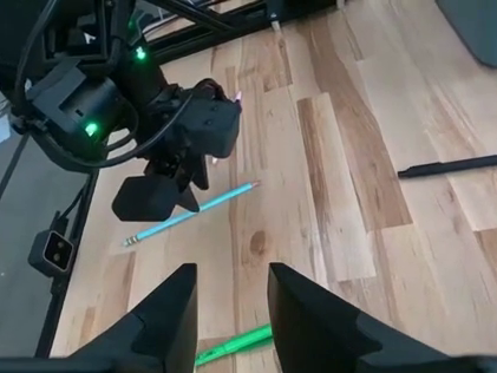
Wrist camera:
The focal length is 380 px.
To place the black pen at (x=431, y=169) at the green pen at (x=247, y=341), the robot would have to move it horizontally to the left in the image.
best vertical move in the frame to get closer to the green pen at (x=247, y=341): down
Looking at the image, the black pen at (x=431, y=169) is positioned relative to the green pen at (x=247, y=341) in this vertical direction: up.
